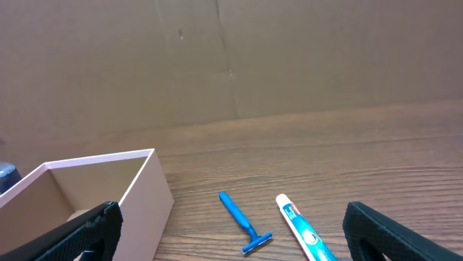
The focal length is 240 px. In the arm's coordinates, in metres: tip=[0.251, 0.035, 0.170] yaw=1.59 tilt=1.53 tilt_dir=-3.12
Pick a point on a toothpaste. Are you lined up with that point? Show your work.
Toothpaste: pixel (302, 231)
Where the gripper would land if it went straight down: below the image
Error right in the image ~ 0.057 m
Error up in the image ~ 0.121 m
Image right, in the arm's axes = (cos(yaw), sin(yaw)) = (cos(1.59), sin(1.59)) = (-0.019, 1.000)
Image up, in the arm's axes = (-sin(yaw), cos(yaw)) = (-1.000, -0.019)
Move = error right * image right + error up * image up = 0.057 * (-0.019, 1.000) + 0.121 * (-1.000, -0.019) = (-0.122, 0.055) m
Target = tip + move = (0.251, 0.035) + (-0.122, 0.055) = (0.129, 0.090) m
Length of the move = sqrt((-0.122)**2 + 0.055**2) = 0.134 m
Lined up (within 0.02 m)? 0.134 >= 0.02, so no
